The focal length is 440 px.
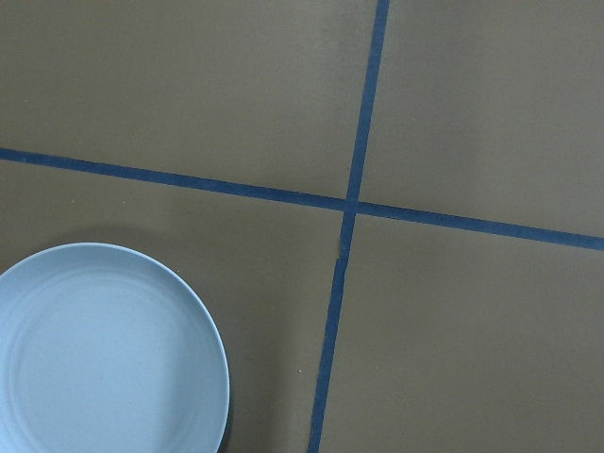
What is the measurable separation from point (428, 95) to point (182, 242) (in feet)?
0.799

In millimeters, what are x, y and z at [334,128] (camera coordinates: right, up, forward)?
(27, 82, 371)

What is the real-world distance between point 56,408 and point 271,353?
0.187 m

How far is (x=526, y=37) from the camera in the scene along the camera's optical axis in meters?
0.367

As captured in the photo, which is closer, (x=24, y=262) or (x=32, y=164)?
(x=24, y=262)

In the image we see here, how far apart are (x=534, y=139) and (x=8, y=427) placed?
1.638 ft

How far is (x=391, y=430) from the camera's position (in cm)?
35.6

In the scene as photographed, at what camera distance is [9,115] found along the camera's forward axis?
15.26 inches

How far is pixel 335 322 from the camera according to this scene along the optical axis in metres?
0.363

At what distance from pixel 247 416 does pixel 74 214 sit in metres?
0.229

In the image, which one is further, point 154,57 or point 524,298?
point 154,57

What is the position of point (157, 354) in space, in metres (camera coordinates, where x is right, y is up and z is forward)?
(-0.122, -0.108, 0.365)

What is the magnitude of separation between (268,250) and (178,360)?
11.8cm

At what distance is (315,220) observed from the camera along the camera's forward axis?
1.209 ft

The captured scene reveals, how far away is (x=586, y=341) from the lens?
0.352 metres

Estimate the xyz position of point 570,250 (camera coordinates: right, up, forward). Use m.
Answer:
(0.219, -0.021, 0.356)

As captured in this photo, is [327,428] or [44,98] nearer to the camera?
[327,428]

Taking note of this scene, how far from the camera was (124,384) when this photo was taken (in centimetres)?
36.6

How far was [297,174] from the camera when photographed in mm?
371

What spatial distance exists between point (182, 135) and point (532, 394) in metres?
0.362

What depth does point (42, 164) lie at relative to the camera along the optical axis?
15.12 inches
